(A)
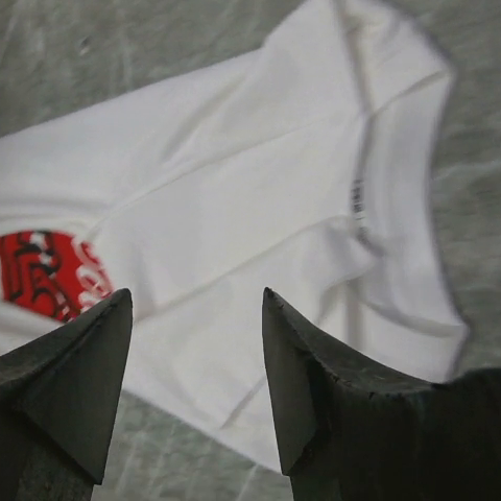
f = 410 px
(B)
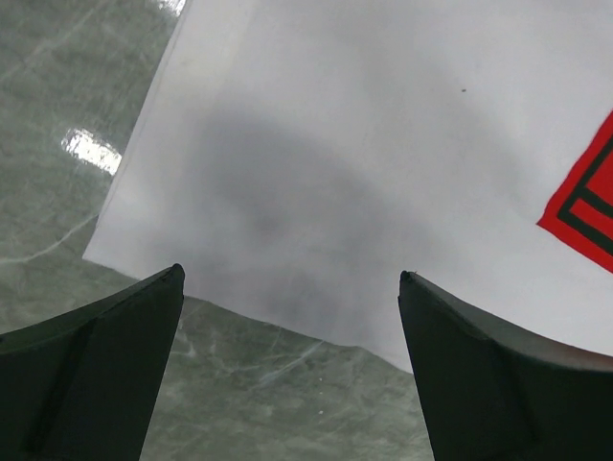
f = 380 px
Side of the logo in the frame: right.
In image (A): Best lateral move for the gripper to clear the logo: right.
